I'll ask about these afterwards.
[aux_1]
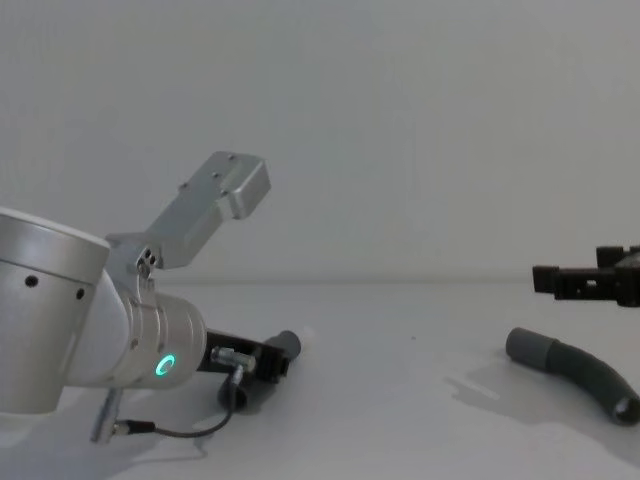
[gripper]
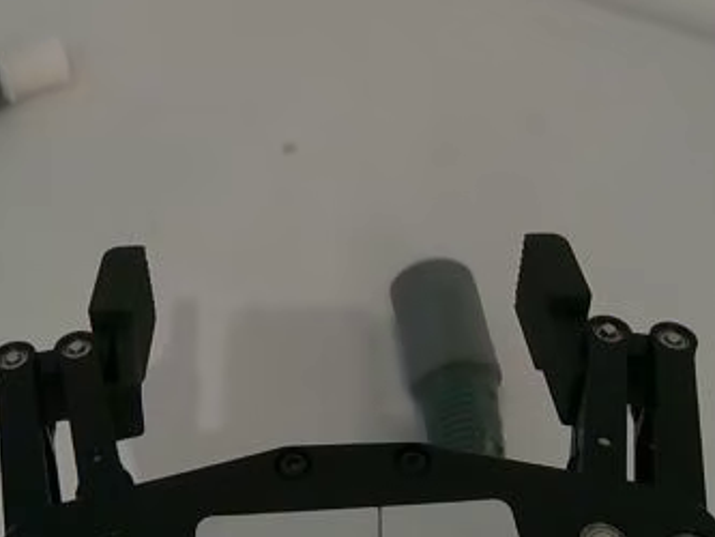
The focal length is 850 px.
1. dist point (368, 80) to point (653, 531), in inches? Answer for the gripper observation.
Roughly 12.0 inches in a straight line.
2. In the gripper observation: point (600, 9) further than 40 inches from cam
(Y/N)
N
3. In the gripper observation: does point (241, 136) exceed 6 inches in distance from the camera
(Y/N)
Y
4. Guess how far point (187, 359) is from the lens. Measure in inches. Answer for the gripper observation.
Depth: 11.9 inches.
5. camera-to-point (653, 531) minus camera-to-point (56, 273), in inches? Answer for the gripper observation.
-7.6 inches.
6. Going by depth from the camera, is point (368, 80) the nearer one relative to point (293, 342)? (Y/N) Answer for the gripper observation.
N
